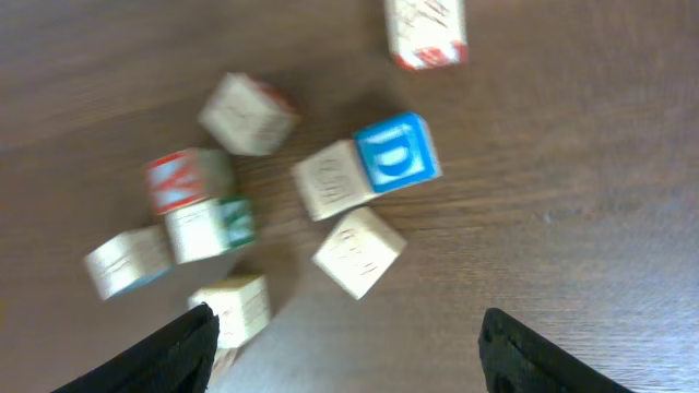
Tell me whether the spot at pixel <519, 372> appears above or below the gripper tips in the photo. The spot at pixel <519, 372> appears below the gripper tips in the photo.
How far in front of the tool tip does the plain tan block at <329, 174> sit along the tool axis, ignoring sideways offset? The plain tan block at <329, 174>: 8.8 centimeters.
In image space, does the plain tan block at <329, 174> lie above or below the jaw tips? The plain tan block at <329, 174> appears above the jaw tips in the photo.
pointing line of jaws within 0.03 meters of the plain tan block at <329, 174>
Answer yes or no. yes
